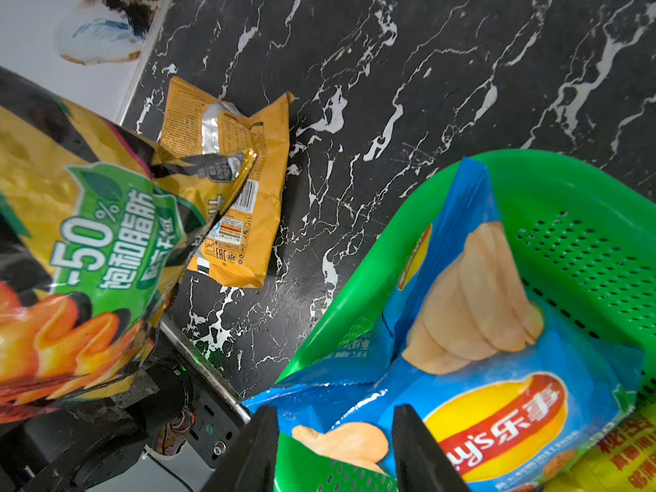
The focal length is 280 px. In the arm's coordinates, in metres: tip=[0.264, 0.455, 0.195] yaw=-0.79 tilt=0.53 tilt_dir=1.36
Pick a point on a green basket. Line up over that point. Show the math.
Green basket: pixel (636, 277)
Spot straight below the gripper: (362, 372)
Error right in the image ≈ 0.135 m
Error up in the image ≈ 0.040 m
Image right, in the arm's axes = (cos(yaw), sin(yaw)) = (cos(-0.79), sin(-0.79)) = (0.704, -0.710)
Image up, in the arm's axes = (-sin(yaw), cos(yaw)) = (0.710, 0.704)
Move = error right × image right + error up × image up = 0.135 × (0.704, -0.710) + 0.040 × (0.710, 0.704) = (0.123, -0.068) m
New position = tip + move = (0.264, 0.455) + (0.123, -0.068) = (0.387, 0.387) m
Length of the move = √(0.123² + (-0.068)²) = 0.141 m
Lined up to begin with (within 0.02 m)? 0.141 ≥ 0.02, so no
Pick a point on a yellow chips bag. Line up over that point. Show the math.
Yellow chips bag: pixel (205, 125)
Spot straight below the gripper: (362, 372)
Error right in the image ≈ -0.174 m
Error up in the image ≈ 0.161 m
Image right, in the arm's axes = (cos(yaw), sin(yaw)) = (cos(-0.79), sin(-0.79)) = (0.704, -0.710)
Image up, in the arm's axes = (-sin(yaw), cos(yaw)) = (0.710, 0.704)
Move = error right × image right + error up × image up = -0.174 × (0.704, -0.710) + 0.161 × (0.710, 0.704) = (-0.008, 0.237) m
New position = tip + move = (0.264, 0.455) + (-0.008, 0.237) = (0.256, 0.692) m
Length of the move = √((-0.008)² + 0.237²) = 0.237 m
Lined up to begin with (within 0.02 m)? 0.237 ≥ 0.02, so no
